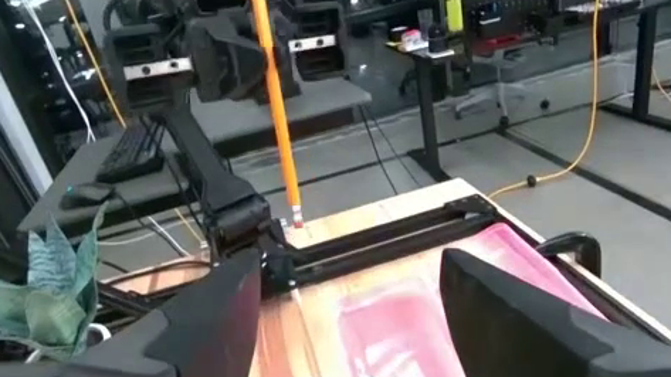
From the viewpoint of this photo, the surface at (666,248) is 189.6 cm away.
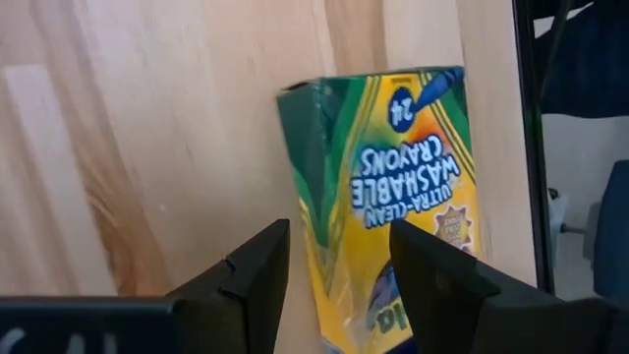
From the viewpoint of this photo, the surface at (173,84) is 10.1 cm away.
